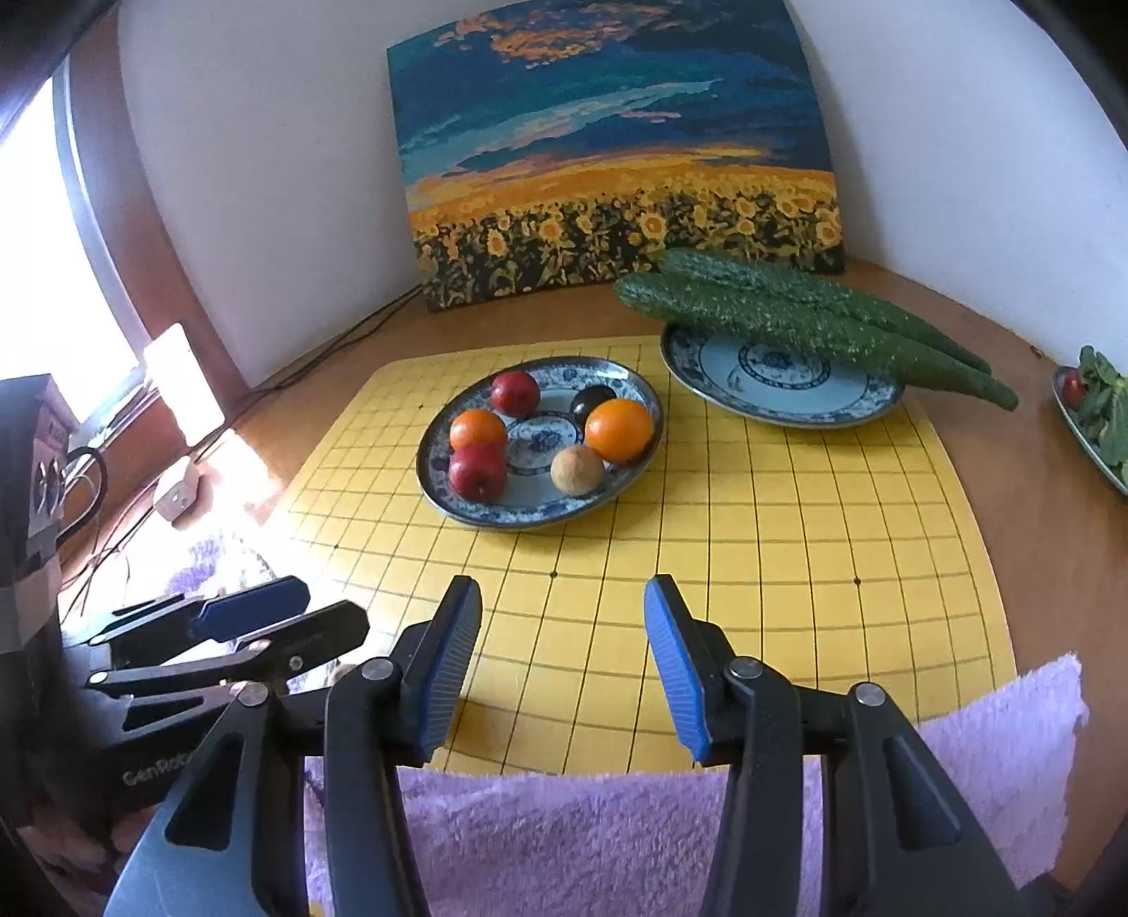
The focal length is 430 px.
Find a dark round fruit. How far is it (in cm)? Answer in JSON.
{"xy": [593, 396], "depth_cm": 24.2}
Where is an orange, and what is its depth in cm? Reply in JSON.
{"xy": [620, 428], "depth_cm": 21.1}
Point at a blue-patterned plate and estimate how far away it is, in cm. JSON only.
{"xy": [530, 501], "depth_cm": 22.7}
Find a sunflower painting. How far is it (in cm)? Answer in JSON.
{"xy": [569, 138], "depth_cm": 36.3}
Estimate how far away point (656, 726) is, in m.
0.140
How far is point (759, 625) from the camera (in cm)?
15.9
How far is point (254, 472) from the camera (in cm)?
33.2
